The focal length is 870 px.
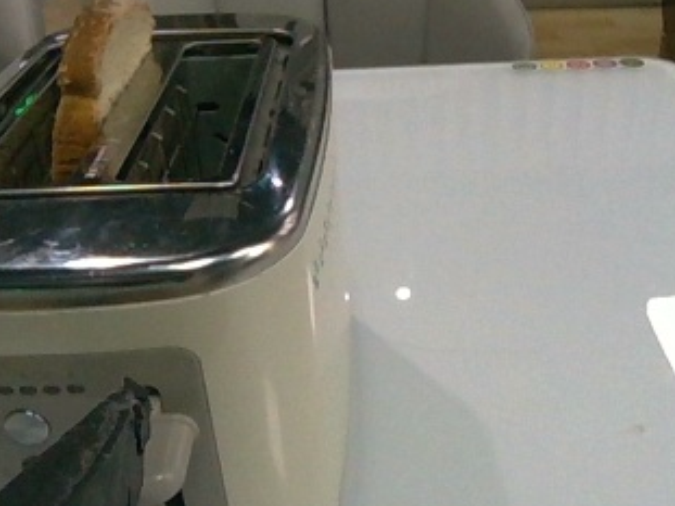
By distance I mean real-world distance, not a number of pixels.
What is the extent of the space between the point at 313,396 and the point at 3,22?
34.03 inches

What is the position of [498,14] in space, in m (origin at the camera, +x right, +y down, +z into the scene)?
(0.185, -0.276, 0.973)

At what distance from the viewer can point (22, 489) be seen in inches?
3.29

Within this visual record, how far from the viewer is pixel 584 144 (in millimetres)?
725

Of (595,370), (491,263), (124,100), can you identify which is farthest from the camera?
(491,263)

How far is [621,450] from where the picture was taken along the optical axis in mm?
441

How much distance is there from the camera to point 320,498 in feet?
1.166

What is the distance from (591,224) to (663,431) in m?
0.205

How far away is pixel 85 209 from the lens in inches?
11.20

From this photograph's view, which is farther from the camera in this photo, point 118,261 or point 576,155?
point 576,155

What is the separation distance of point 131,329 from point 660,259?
421mm

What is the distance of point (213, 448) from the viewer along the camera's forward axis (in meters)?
0.295

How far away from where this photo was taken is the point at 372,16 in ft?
3.473

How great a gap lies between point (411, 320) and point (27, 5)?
0.730m

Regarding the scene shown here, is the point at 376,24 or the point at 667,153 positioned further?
the point at 376,24

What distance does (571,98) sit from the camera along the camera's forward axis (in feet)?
2.647

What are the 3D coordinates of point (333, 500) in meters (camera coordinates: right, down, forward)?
(-0.001, 0.104, 0.373)

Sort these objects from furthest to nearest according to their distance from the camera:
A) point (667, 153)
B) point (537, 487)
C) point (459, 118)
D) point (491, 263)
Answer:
1. point (459, 118)
2. point (667, 153)
3. point (491, 263)
4. point (537, 487)

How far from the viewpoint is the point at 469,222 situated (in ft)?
2.074

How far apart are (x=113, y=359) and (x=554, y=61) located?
71.4cm

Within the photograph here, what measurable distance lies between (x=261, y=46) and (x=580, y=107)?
45.1cm

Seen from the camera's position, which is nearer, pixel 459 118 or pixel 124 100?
pixel 124 100

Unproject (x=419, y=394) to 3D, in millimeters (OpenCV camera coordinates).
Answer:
(47, 78, 487)
